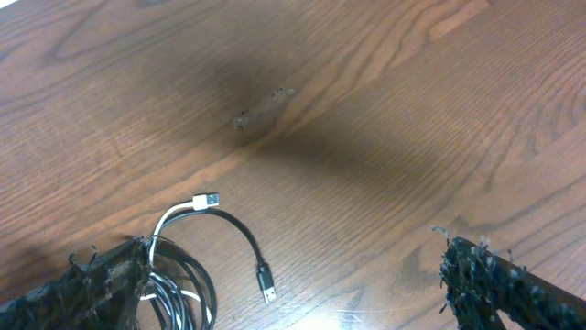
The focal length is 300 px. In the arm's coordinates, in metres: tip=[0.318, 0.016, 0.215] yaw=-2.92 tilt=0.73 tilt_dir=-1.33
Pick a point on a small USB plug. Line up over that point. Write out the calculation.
Small USB plug: at (265, 276)
Where the gripper would land: (294, 260)
Offset right in the image ≈ -0.029 m
Offset up in the image ≈ -0.016 m
Image right, in the arm's axes = (cos(yaw), sin(yaw)) = (cos(-2.92), sin(-2.92)) = (-0.976, -0.220)
Image up, in the arm's axes = (-sin(yaw), cos(yaw)) = (0.220, -0.976)
Move = offset right × image right + offset up × image up = -0.029 × (-0.976, -0.220) + (-0.016) × (0.220, -0.976) = (0.025, 0.022) m
Target = tip + move = (0.318, 0.016) + (0.025, 0.022) = (0.343, 0.038) m
Length of the move = √(0.025² + 0.022²) = 0.033 m
Lined up to begin with (within 0.02 m)? 0.033 ≥ 0.02, so no
